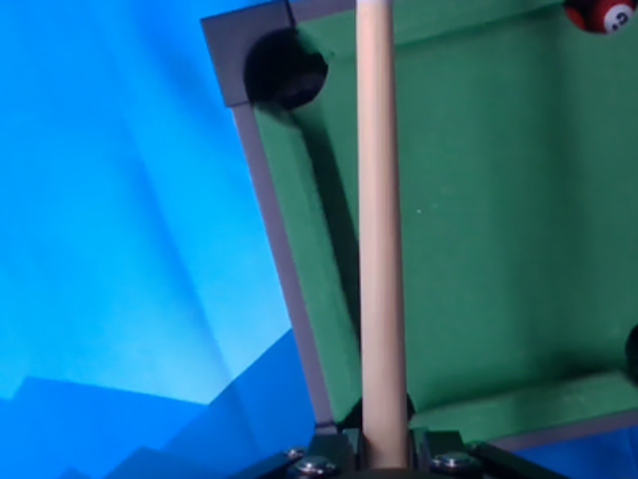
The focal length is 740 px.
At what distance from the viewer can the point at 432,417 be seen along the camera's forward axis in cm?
36.7

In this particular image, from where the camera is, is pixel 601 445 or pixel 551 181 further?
pixel 601 445

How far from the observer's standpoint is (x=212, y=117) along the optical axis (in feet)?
1.339

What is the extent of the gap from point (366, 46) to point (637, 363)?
10.41 inches

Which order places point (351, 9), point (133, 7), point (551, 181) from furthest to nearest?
point (133, 7)
point (551, 181)
point (351, 9)

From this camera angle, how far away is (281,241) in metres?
0.346

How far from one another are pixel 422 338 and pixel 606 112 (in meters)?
0.141

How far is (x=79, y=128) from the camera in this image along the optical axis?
41.7 cm

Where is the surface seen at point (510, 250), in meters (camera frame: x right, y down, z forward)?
(0.093, 0.005, 0.354)

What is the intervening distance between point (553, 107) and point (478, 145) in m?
0.039

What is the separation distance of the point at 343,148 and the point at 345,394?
11.8 centimetres

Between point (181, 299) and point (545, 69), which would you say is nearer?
point (545, 69)

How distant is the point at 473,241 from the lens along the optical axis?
1.164 feet

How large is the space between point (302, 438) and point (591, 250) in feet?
0.671

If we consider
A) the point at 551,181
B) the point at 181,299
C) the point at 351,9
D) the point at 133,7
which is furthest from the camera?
the point at 181,299

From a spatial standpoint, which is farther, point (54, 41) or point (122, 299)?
point (122, 299)

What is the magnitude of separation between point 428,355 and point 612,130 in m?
0.141

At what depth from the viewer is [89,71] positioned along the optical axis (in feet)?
1.345

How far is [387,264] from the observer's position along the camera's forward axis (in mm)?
173

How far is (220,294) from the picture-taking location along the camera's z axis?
16.93 inches

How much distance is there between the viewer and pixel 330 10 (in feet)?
1.057

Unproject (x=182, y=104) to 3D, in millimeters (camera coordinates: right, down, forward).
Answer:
(-72, -73, 408)

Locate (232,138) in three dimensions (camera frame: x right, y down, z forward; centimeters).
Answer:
(-4.7, -5.5, 40.9)
